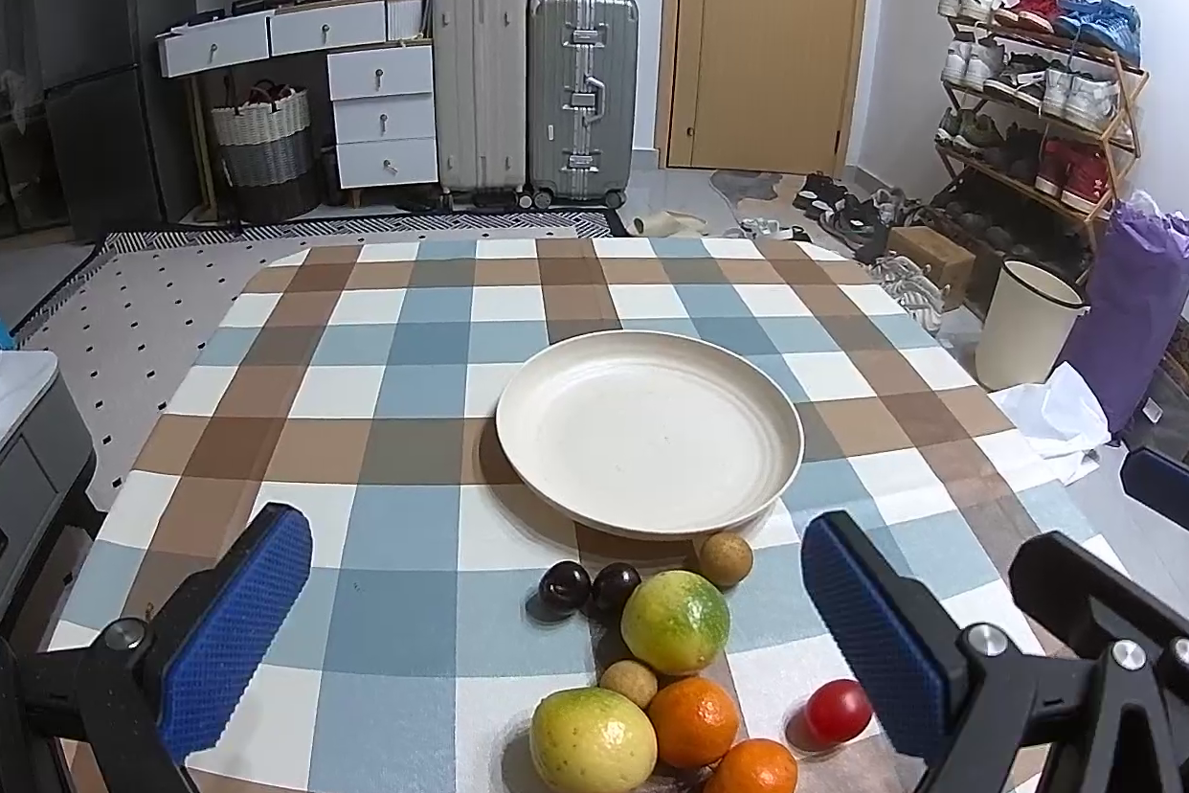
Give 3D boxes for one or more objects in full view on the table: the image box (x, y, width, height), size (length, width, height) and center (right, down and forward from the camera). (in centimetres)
yellow-green fruit: [620, 570, 109, 105]; [4.5, 3.8, 4.7]; [3.6, 11.0, 25.3] cm
dark purple grape: [538, 560, 55, 53]; [2.0, 1.9, 2.4]; [-1.3, 10.0, 28.0] cm
white round plate: [496, 330, 307, 208]; [19.6, 16.5, 1.9]; [3.8, 1.8, 39.3] cm

